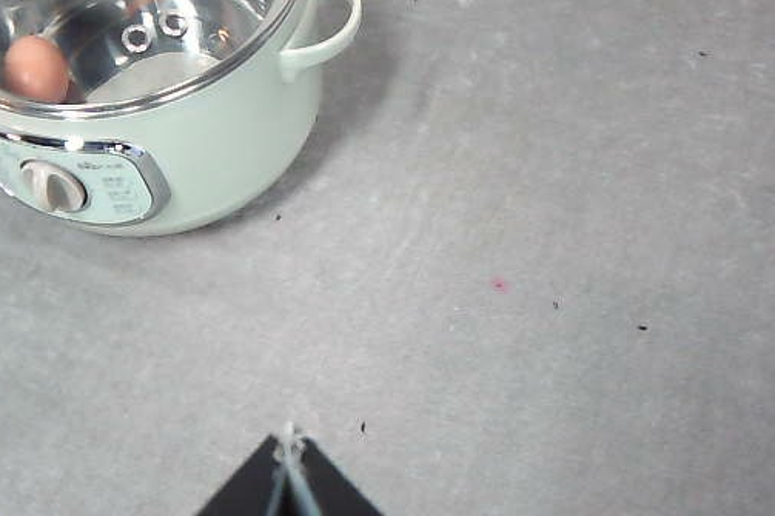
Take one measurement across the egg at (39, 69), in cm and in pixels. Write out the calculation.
Actual size ≈ 4.1 cm
Opposite edges: (3, 69), (68, 69)
Size in the image = 68 − 3 = 65 px
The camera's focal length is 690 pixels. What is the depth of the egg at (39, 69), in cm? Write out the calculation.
Depth = focal length × actual size / size in the image = 690 × 4.1 / 65 = 43.5 cm
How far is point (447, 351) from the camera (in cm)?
43.7
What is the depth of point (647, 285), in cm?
44.6
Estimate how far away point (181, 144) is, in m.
0.40
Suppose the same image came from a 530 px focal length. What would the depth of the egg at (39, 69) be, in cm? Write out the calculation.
Depth = focal length × actual size / size in the image = 530 × 4.1 / 65 = 33.4 cm
